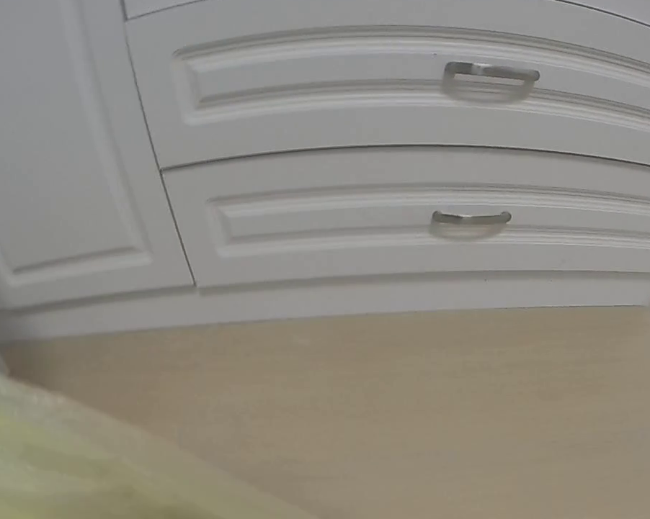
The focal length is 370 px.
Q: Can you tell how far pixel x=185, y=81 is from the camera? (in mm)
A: ~415mm
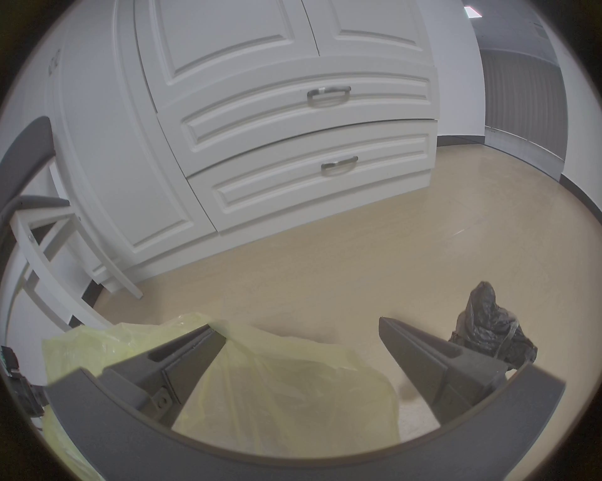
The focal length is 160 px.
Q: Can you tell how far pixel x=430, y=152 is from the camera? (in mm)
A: ~435mm
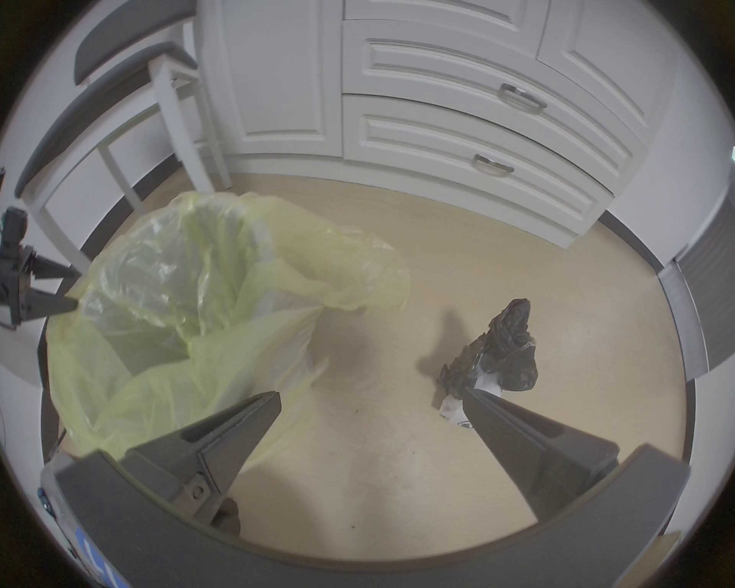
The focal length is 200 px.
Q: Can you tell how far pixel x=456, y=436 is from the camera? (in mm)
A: ~256mm
